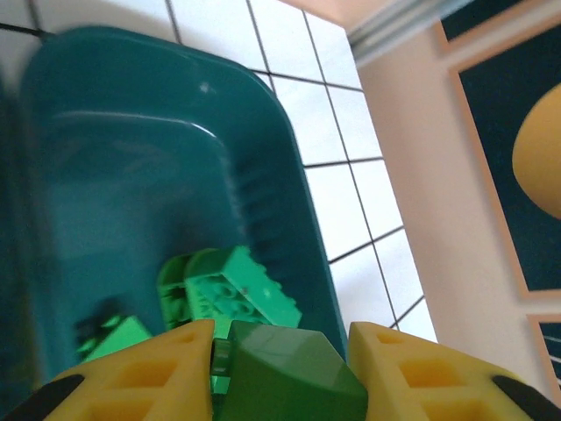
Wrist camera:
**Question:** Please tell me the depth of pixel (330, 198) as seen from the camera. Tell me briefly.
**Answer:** The photo places pixel (330, 198) at a depth of 37.6 cm.

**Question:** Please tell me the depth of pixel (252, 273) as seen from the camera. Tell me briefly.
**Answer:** The photo places pixel (252, 273) at a depth of 18.8 cm.

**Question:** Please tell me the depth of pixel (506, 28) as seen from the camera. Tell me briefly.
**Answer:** The photo places pixel (506, 28) at a depth of 42.3 cm.

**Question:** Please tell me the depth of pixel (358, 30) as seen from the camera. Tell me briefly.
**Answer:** The photo places pixel (358, 30) at a depth of 51.0 cm.

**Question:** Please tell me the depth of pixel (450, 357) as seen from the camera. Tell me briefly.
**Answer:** The photo places pixel (450, 357) at a depth of 7.1 cm.

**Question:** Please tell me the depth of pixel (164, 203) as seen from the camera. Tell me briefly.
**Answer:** The photo places pixel (164, 203) at a depth of 23.1 cm.

